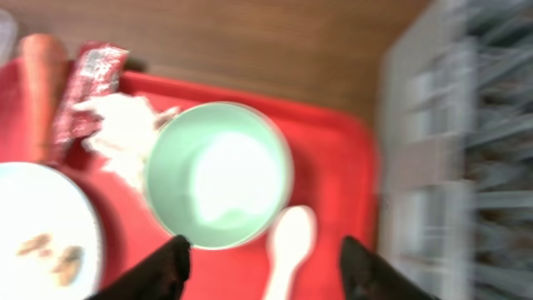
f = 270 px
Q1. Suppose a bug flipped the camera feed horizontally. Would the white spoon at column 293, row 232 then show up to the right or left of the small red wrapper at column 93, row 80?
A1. Left.

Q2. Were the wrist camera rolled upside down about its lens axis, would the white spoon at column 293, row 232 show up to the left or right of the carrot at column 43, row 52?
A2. Left.

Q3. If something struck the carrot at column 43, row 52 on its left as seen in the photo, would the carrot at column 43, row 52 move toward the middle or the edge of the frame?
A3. The middle.

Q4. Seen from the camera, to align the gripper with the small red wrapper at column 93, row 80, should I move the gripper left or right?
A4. Left.

